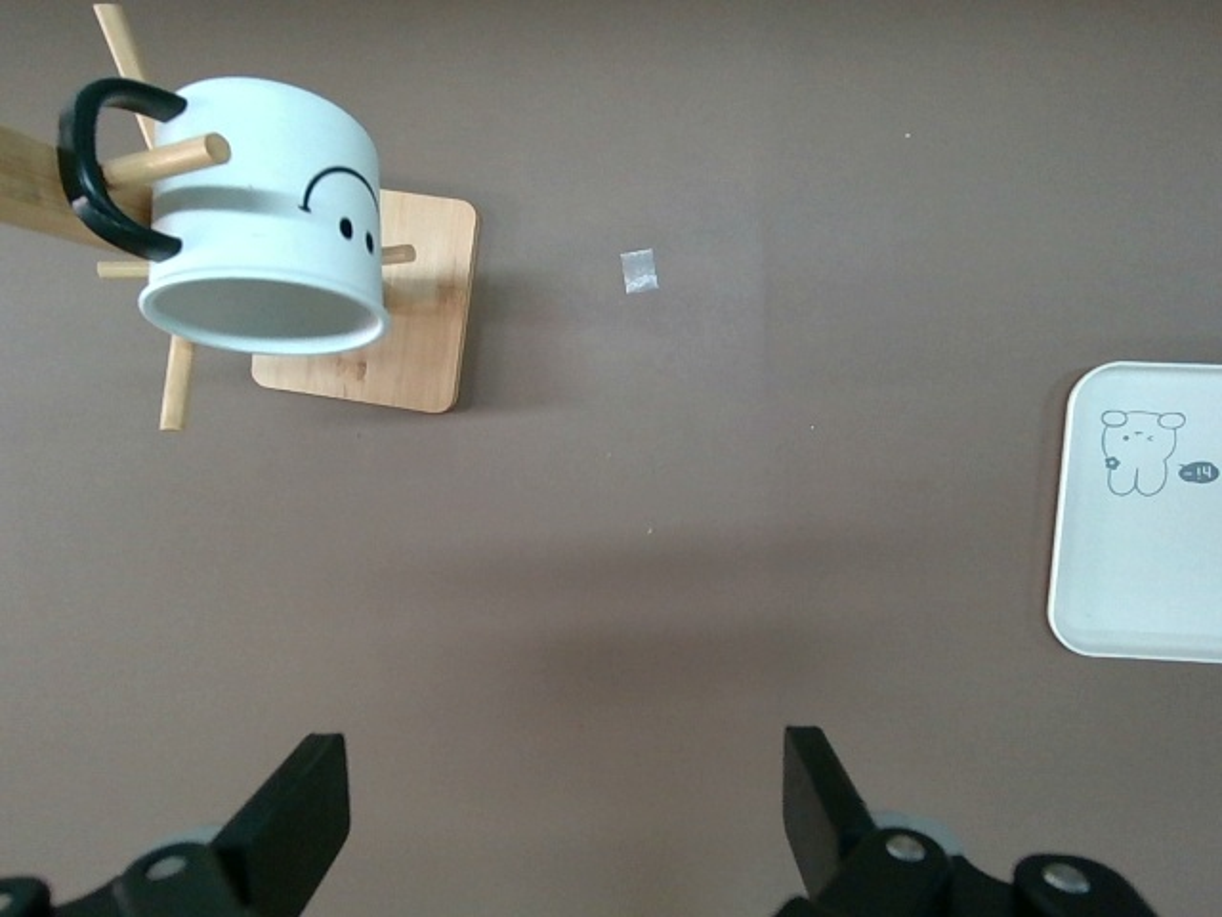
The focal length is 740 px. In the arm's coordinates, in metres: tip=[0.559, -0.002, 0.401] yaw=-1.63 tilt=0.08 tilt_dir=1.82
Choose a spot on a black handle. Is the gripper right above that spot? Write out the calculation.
Black handle: pixel (83, 180)
Going straight down, the gripper lands at: (644, 488)
Gap right in the picture ≈ -0.171 m
Gap up in the picture ≈ 0.150 m
Picture right, in the arm's axes = (cos(yaw), sin(yaw)) = (cos(-1.63), sin(-1.63)) = (-0.059, -0.998)
Picture up, in the arm's axes = (-sin(yaw), cos(yaw)) = (0.998, -0.059)
Move = gap right × picture right + gap up × picture up = -0.171 × (-0.059, -0.998) + 0.150 × (0.998, -0.059) = (0.160, 0.162) m
New position = tip + move = (0.559, -0.002) + (0.160, 0.162) = (0.719, 0.160) m
Length of the move = √(0.160² + 0.162²) = 0.228 m
Lined up (within 0.02 m)? 0.228 ≥ 0.02, so no
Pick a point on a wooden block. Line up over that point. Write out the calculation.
Wooden block: pixel (409, 371)
Going straight down, the gripper lands at: (644, 488)
Gap right in the picture ≈ -0.178 m
Gap up in the picture ≈ 0.092 m
Picture right, in the arm's axes = (cos(yaw), sin(yaw)) = (cos(-1.63), sin(-1.63)) = (-0.059, -0.998)
Picture up, in the arm's axes = (-sin(yaw), cos(yaw)) = (0.998, -0.059)
Move = gap right × picture right + gap up × picture up = -0.178 × (-0.059, -0.998) + 0.092 × (0.998, -0.059) = (0.102, 0.172) m
New position = tip + move = (0.559, -0.002) + (0.102, 0.172) = (0.661, 0.170) m
Length of the move = √(0.102² + 0.172²) = 0.200 m
Lined up to begin with (within 0.02 m)? 0.200 ≥ 0.02, so no
